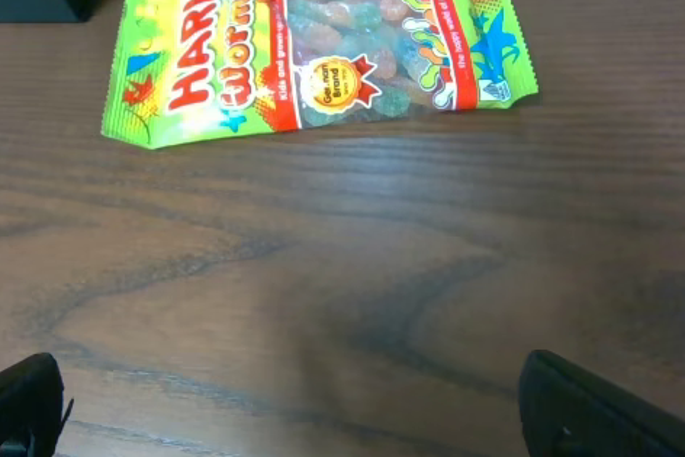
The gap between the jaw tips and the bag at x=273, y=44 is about 163mm.
